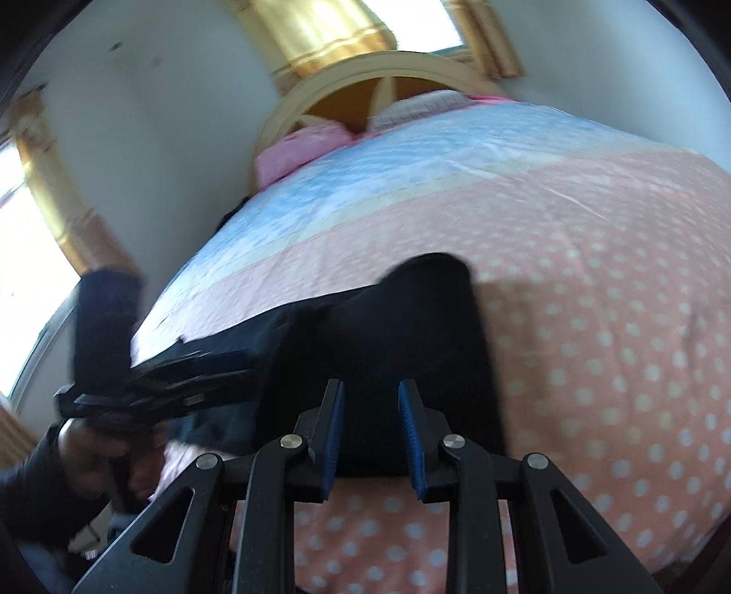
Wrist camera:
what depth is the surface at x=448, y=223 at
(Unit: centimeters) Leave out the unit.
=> 29.2
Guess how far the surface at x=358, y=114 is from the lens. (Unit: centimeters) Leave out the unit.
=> 145.3
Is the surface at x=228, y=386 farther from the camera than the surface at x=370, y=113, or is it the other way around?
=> surface at x=370, y=113
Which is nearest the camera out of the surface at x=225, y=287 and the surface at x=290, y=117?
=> surface at x=225, y=287
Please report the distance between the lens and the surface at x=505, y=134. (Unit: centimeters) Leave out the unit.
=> 49.9
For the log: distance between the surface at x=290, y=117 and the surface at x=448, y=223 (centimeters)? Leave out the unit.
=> 181.1
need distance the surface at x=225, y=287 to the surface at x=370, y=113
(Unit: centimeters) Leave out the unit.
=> 156.7
